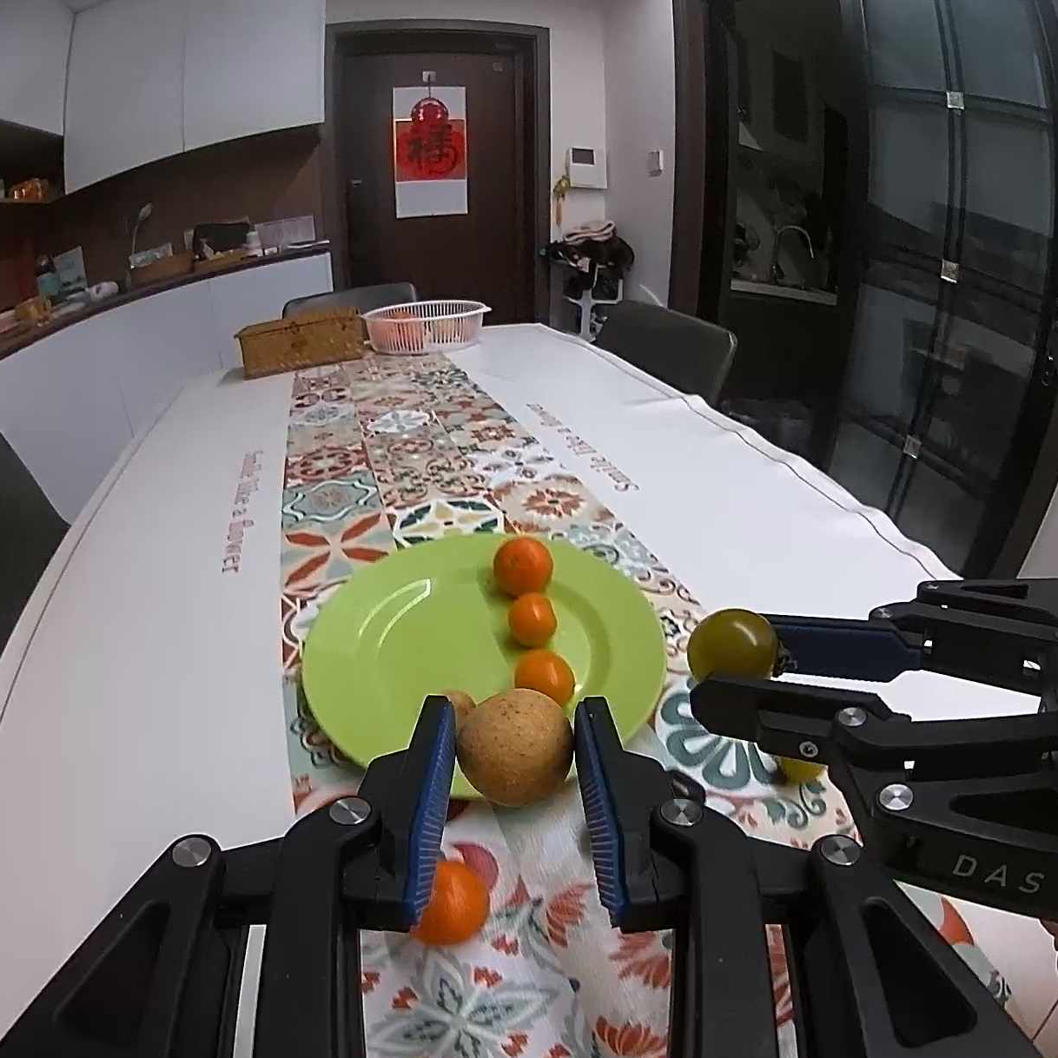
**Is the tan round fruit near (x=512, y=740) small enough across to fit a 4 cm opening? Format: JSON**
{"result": true}

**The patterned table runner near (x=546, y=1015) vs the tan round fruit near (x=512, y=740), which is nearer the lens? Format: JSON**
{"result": "tan round fruit"}

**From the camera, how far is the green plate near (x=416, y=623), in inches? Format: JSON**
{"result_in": 13.8}

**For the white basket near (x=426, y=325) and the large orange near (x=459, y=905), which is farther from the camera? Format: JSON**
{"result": "white basket"}

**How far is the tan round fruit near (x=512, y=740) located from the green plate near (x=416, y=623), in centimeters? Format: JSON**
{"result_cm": 24.4}

